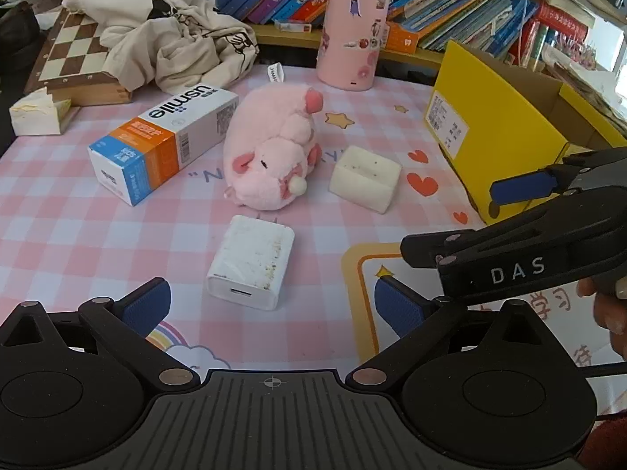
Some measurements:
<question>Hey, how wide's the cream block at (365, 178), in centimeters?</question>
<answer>5</answer>
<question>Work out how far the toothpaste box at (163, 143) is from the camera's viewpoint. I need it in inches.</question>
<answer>10</answer>
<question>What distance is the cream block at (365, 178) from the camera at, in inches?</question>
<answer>10</answer>
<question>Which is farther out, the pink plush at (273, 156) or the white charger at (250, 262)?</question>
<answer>pink plush</answer>
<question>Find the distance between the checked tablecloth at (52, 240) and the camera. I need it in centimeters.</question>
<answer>22</answer>
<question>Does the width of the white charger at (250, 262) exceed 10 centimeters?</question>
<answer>No</answer>
